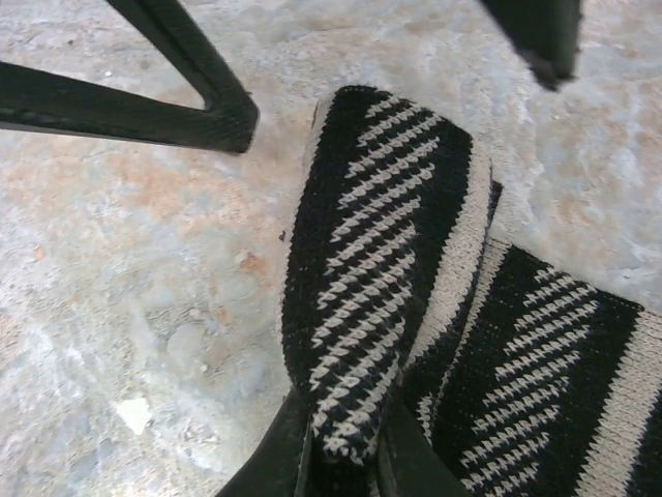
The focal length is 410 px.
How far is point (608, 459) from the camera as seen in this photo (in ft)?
0.30

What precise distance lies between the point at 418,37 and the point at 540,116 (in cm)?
6.0

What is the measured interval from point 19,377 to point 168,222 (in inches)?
2.61

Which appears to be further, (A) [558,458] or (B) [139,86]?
(B) [139,86]

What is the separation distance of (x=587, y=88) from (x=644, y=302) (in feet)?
0.27

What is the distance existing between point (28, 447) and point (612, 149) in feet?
0.68

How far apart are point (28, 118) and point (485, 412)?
118 millimetres

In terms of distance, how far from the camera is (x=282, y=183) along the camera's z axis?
0.14 m

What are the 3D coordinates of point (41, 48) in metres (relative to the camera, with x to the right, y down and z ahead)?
(-0.138, -0.094, 0.188)

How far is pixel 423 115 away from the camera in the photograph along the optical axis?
9.2 cm

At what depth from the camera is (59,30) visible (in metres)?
0.19

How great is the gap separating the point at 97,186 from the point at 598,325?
17.1 cm

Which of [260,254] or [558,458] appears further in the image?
[260,254]

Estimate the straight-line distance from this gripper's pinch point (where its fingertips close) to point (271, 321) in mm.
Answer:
39

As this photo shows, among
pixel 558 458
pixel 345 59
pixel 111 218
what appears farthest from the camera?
pixel 345 59

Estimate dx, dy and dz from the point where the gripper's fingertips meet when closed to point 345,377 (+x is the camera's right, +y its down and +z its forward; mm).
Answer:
(0, -11, -20)

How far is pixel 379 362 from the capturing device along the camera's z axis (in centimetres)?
7.6

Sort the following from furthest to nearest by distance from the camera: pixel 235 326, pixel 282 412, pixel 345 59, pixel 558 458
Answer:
pixel 345 59
pixel 235 326
pixel 558 458
pixel 282 412

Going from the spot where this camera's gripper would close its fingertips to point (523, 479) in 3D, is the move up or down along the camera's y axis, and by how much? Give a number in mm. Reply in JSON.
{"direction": "down", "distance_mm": 19}

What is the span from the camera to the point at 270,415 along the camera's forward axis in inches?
4.50

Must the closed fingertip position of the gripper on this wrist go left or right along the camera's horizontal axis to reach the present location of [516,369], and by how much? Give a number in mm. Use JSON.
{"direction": "right", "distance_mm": 44}

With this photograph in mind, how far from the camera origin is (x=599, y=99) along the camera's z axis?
0.481ft

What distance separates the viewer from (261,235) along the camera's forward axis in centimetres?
13.8

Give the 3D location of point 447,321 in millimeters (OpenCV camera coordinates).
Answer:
(24, 15, 85)

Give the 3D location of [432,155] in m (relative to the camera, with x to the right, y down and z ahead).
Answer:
(0.022, -0.021, 0.090)

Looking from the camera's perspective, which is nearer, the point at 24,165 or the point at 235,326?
the point at 235,326

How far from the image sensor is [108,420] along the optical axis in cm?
11.8
